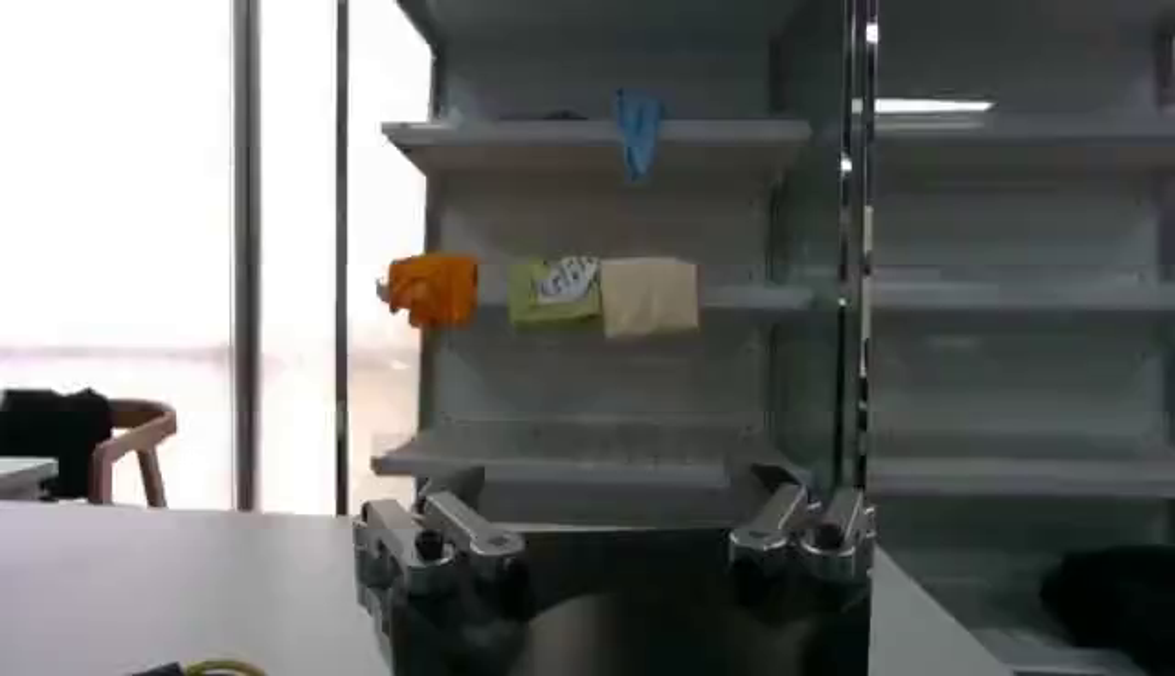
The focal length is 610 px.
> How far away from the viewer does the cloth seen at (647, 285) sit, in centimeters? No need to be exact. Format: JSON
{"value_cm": 122}
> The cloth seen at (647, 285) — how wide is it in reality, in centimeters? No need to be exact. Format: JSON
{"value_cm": 19}
